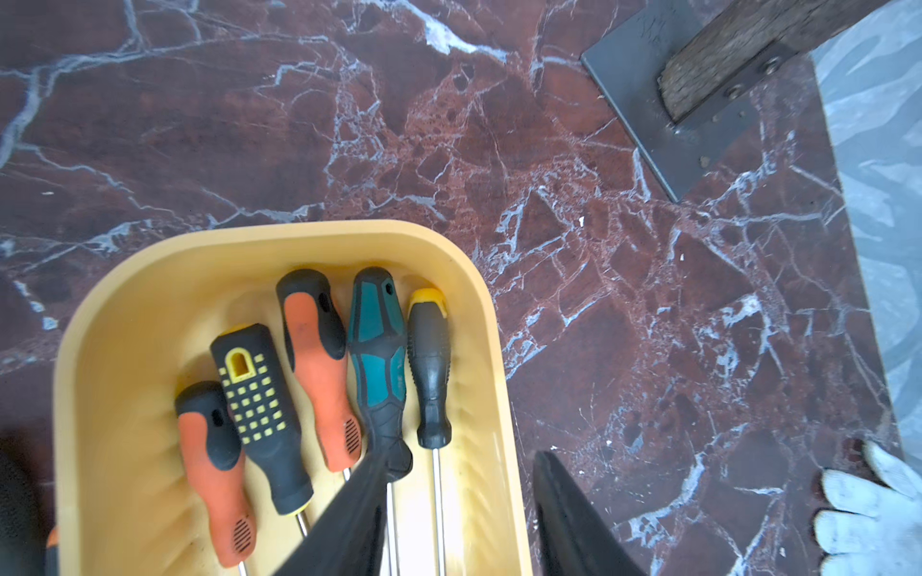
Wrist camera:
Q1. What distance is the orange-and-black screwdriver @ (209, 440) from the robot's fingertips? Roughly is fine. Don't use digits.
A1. One hundred thirty-one millimetres

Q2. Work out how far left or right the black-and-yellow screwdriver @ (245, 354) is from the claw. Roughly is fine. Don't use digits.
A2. Left by one hundred three millimetres

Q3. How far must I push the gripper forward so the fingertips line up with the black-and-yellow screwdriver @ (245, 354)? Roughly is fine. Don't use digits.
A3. Sixty-three millimetres

